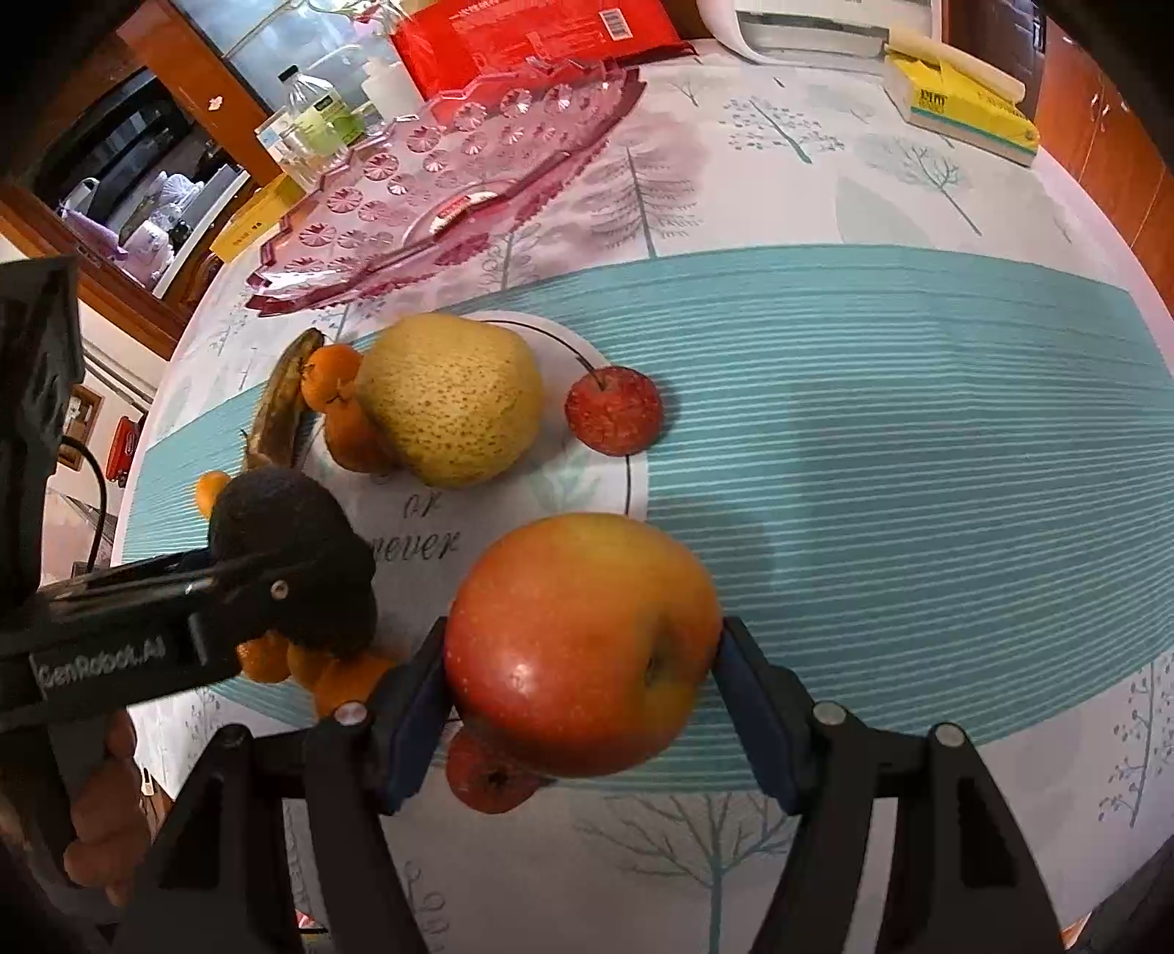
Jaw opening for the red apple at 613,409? About 3.3cm.
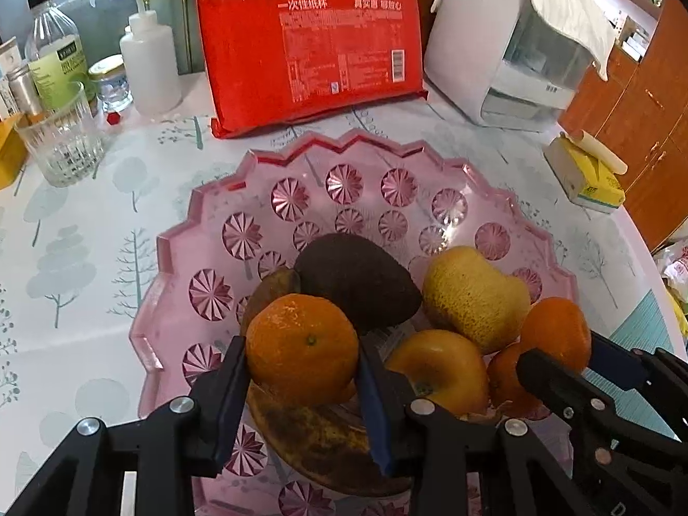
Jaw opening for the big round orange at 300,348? About 3.7cm.
